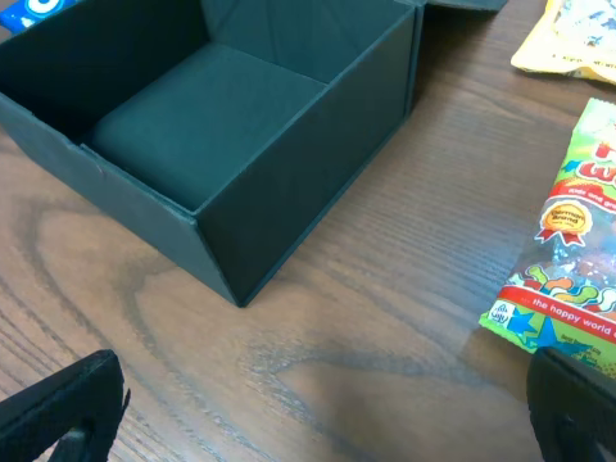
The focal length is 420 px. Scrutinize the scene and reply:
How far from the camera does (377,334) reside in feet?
0.680

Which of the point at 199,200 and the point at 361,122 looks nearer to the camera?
the point at 361,122

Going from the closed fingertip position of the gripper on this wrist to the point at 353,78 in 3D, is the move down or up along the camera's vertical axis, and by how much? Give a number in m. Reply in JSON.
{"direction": "up", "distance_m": 0.109}

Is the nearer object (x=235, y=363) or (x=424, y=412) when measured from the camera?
(x=424, y=412)

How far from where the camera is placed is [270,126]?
0.969 ft

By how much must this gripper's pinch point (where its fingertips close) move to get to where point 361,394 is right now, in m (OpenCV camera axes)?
(0.023, 0.041, 0.097)

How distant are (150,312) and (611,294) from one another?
226 millimetres

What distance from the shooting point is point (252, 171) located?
167 millimetres

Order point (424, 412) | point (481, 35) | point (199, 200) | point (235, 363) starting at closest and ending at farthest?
point (424, 412), point (235, 363), point (199, 200), point (481, 35)

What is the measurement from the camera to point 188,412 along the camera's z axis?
0.639 ft

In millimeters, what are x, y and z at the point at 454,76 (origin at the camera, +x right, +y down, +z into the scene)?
(113, -119, 315)

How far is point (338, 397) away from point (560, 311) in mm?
108

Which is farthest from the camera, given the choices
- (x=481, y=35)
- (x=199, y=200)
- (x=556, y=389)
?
(x=481, y=35)

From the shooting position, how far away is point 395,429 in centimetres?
18.2

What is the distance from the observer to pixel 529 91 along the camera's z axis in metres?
0.298

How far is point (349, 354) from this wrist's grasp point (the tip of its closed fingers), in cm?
11.2

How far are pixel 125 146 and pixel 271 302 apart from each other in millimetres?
165

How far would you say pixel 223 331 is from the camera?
0.215m

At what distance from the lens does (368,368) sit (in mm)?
198

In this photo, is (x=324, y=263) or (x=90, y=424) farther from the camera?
(x=324, y=263)

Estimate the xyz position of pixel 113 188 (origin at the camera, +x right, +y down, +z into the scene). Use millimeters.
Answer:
(-91, -20, 197)

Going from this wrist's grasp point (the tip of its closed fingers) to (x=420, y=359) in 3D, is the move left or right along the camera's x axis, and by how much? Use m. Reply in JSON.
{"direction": "right", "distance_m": 0.052}

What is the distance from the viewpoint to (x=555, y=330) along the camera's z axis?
18.1 cm

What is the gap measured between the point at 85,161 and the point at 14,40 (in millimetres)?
115

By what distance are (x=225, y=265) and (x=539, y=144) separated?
0.219m

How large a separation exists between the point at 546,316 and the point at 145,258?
0.212 m

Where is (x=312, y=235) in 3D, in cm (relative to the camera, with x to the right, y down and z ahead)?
(0.3, 0.3, 24.3)
